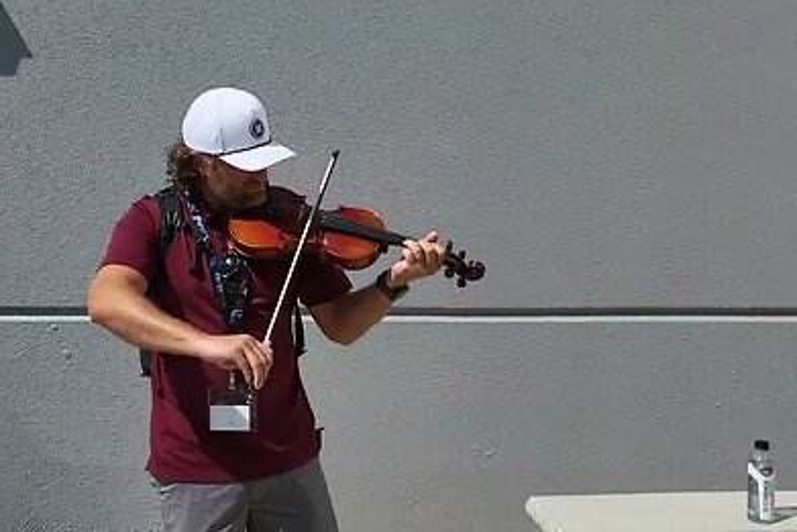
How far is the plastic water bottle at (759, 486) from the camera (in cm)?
327.9
